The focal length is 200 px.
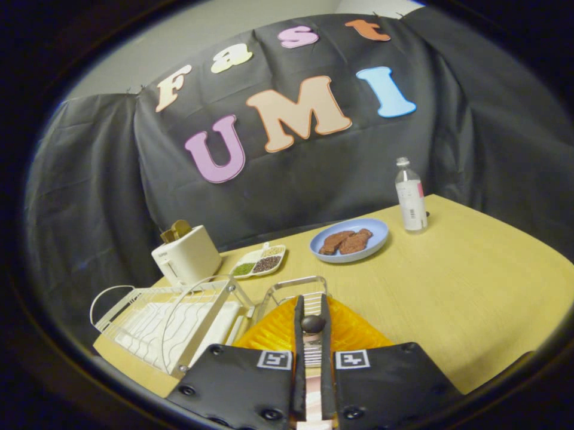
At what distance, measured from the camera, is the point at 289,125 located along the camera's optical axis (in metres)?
0.730

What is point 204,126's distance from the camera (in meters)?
0.795

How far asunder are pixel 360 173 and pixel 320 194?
19.3 centimetres

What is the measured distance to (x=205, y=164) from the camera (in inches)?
33.52

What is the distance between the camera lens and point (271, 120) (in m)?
0.735

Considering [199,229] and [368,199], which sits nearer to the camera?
[199,229]

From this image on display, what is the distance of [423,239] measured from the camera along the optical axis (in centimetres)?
36.4

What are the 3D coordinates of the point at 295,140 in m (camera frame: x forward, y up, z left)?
(0.746, 0.351, -0.027)

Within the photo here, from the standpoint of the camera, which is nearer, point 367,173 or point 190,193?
point 367,173

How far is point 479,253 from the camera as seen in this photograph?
231 millimetres

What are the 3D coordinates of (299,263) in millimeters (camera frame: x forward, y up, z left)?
(480, -141, -29)

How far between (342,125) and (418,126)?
0.319m

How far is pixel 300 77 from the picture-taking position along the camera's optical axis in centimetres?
64.2

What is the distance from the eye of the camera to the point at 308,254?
51.1 centimetres

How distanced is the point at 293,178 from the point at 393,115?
0.522 meters

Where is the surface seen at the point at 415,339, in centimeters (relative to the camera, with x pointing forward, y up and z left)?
(15.8, -18.5, -15.8)

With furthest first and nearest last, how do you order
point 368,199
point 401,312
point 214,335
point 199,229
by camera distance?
point 368,199 > point 199,229 > point 214,335 > point 401,312

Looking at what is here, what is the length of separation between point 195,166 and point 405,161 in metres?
0.879

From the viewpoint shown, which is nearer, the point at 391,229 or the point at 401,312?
the point at 401,312

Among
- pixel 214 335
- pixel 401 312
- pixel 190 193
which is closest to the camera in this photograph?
pixel 401 312

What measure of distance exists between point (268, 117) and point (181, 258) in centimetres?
68.8

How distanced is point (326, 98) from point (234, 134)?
431 mm

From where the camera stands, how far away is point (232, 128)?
775mm
